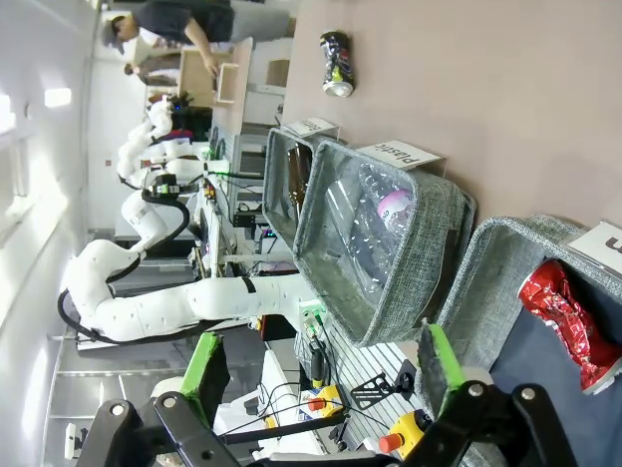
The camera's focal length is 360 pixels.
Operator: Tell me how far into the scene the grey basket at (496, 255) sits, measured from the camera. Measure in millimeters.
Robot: 329mm.
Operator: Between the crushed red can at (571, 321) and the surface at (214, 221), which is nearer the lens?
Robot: The crushed red can at (571, 321).
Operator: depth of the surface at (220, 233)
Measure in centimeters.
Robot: 230.7cm.
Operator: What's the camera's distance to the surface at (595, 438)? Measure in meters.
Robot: 0.222m.
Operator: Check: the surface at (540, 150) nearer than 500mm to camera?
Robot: Yep.
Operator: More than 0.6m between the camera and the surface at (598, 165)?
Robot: Nope.
